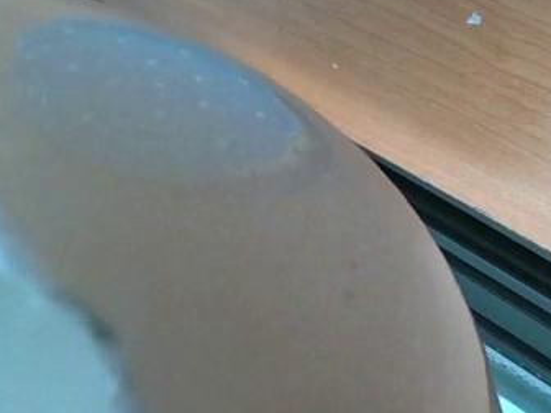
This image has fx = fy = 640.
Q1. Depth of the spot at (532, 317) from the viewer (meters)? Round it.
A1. 0.35

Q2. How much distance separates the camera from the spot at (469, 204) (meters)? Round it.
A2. 0.35

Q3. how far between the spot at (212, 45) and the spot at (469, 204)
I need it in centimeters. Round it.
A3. 21

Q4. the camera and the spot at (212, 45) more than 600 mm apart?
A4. No.

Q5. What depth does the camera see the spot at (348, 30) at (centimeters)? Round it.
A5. 36

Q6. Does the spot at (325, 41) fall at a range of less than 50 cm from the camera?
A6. Yes.

